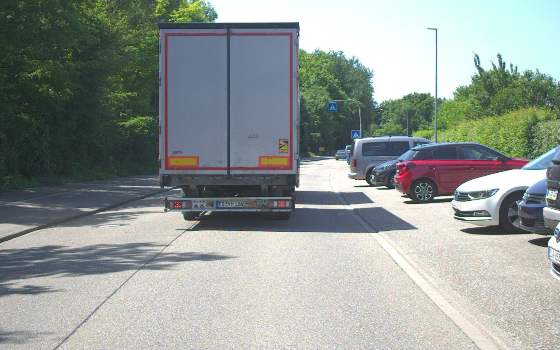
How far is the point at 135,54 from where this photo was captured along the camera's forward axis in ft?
157

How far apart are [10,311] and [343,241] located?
7.05m

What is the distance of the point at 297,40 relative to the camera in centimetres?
1776

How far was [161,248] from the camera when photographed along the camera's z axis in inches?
576

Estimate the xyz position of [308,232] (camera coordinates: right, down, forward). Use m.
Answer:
(0.52, 1.03, 17.11)

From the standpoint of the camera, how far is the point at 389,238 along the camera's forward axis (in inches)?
628

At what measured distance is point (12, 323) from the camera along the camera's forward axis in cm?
866

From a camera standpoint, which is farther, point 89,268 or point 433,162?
point 433,162

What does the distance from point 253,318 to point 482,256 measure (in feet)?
16.7

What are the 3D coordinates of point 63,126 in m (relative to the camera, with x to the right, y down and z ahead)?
(-9.40, -1.97, 43.74)

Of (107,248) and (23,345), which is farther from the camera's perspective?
(107,248)

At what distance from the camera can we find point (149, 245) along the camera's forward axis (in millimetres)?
15167

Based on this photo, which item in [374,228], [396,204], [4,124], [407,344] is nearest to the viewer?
[407,344]

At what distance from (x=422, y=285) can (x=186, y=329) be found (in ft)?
11.3

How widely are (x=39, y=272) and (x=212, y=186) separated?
885cm

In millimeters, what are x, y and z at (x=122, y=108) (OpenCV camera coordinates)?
(-7466, -3022, 48086)

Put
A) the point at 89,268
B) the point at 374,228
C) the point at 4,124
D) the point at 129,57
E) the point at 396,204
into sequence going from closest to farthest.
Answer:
the point at 89,268
the point at 374,228
the point at 396,204
the point at 4,124
the point at 129,57

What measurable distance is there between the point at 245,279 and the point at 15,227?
8872mm

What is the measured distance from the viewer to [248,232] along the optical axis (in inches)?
673

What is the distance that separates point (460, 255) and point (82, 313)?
230 inches

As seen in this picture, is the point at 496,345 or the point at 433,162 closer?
the point at 496,345

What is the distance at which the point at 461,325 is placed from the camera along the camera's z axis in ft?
28.0

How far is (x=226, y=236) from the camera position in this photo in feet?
53.6
